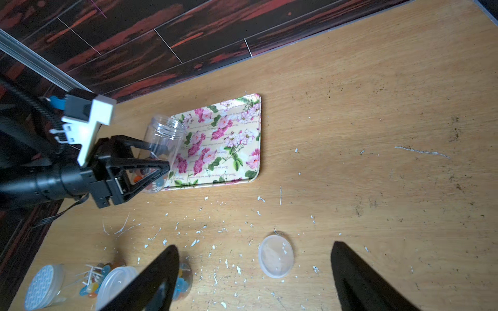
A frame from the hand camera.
the white lid located at (x=122, y=275) ahead of fingertips along the gripper's axis: 7.5 cm
gripper lateral delta to the white lid located at (x=122, y=275): 17.4 cm left
the flowered tray located at (x=216, y=159) distance (gripper tips): 31.4 cm
